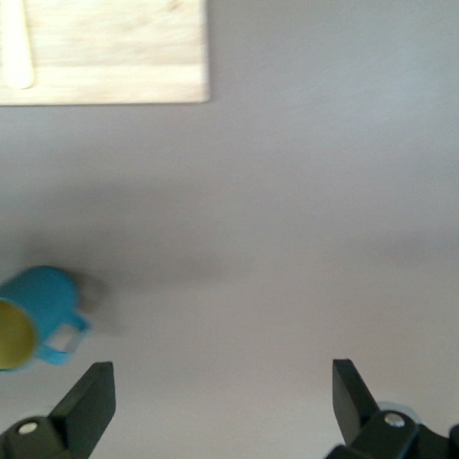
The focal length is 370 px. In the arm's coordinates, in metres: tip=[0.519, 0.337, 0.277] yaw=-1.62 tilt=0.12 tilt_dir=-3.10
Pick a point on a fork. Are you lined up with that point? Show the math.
Fork: pixel (16, 43)
Going straight down, the gripper lands at: (233, 227)
Gap right in the image ≈ -0.210 m
Gap up in the image ≈ 0.194 m
Image right, in the arm's axes = (cos(yaw), sin(yaw)) = (cos(-1.62), sin(-1.62)) = (-0.049, -0.999)
Image up, in the arm's axes = (-sin(yaw), cos(yaw)) = (0.999, -0.049)
Move = gap right × image right + gap up × image up = -0.210 × (-0.049, -0.999) + 0.194 × (0.999, -0.049) = (0.204, 0.200) m
Target = tip + move = (0.519, 0.337) + (0.204, 0.200) = (0.723, 0.537) m
Length of the move = √(0.204² + 0.200²) = 0.286 m
Lined up (within 0.02 m)? 0.286 ≥ 0.02, so no
